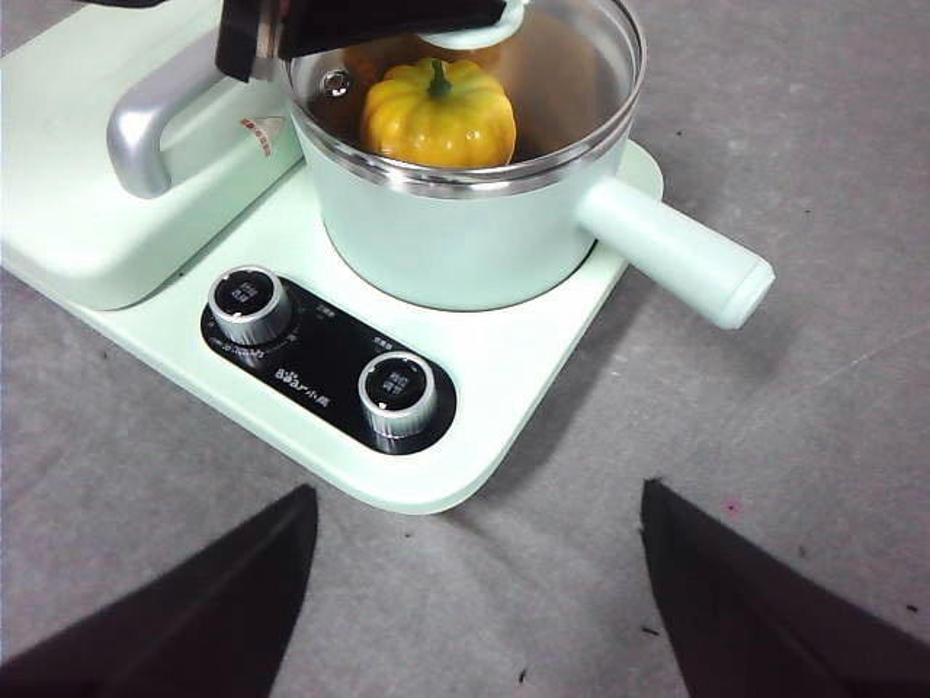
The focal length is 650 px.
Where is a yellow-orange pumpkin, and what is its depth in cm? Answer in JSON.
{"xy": [438, 119], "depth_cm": 32.2}
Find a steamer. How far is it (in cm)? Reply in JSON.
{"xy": [480, 218], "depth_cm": 26.6}
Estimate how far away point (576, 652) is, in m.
0.296
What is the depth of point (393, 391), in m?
0.279
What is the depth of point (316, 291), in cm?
32.8
